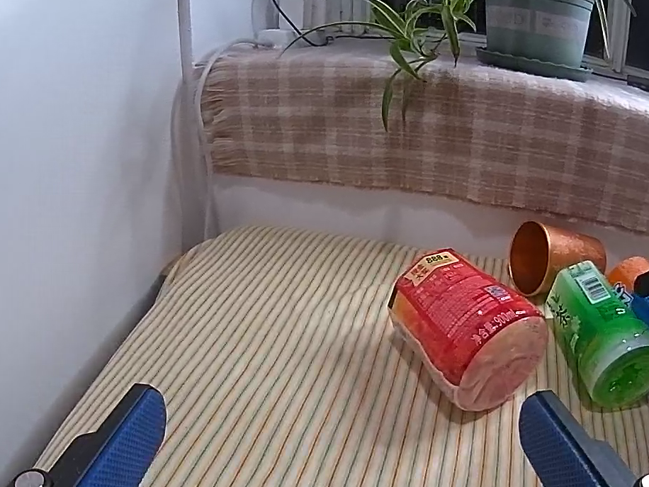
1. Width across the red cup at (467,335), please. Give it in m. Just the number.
0.075
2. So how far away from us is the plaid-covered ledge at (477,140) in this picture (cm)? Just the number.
40.2
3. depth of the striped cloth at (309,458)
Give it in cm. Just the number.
25.9
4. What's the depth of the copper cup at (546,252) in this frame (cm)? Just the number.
39.5
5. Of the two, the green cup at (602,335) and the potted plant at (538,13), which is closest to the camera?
green cup
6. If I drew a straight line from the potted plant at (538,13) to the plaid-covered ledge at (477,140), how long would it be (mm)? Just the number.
185
